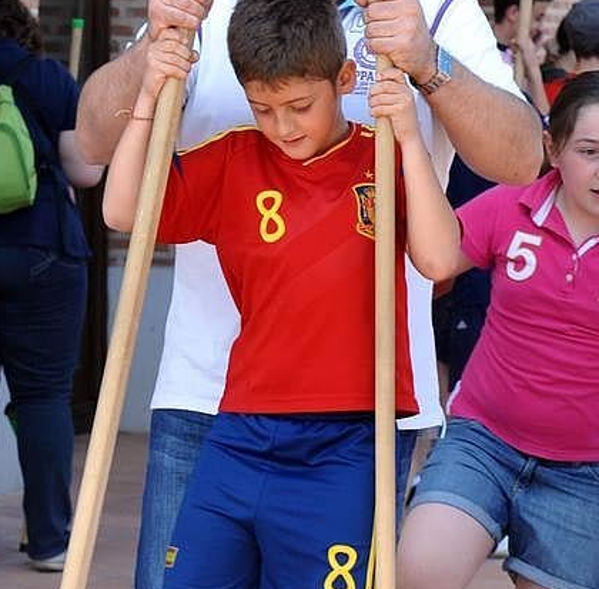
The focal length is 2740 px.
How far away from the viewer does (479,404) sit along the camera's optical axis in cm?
545

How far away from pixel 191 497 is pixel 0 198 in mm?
4517

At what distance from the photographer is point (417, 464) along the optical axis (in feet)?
37.1

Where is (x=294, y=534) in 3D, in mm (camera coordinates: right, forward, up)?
(-8, 4564, -399)

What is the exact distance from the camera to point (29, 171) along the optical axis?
908cm

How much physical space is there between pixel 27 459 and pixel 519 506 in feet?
14.2

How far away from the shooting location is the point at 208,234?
4669 mm

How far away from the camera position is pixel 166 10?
171 inches

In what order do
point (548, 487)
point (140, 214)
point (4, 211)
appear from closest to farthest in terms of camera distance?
1. point (140, 214)
2. point (548, 487)
3. point (4, 211)

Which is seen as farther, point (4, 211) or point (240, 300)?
point (4, 211)

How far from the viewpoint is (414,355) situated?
191 inches

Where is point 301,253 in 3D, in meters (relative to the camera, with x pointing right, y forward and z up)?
(0.00, 4.57, 0.07)

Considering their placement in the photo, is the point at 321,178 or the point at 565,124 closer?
the point at 321,178

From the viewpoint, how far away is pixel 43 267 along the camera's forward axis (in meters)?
9.33

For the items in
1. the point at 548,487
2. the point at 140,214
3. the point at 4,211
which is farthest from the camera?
the point at 4,211

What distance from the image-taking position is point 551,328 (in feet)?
17.8

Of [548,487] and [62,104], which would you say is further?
[62,104]

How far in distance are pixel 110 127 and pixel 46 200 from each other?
188 inches

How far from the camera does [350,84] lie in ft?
14.9

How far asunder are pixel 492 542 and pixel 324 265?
0.96 m

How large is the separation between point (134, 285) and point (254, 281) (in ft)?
0.79

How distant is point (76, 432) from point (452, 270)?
8835 millimetres

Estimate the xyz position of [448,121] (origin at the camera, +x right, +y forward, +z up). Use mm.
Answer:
(247, 4569, 285)
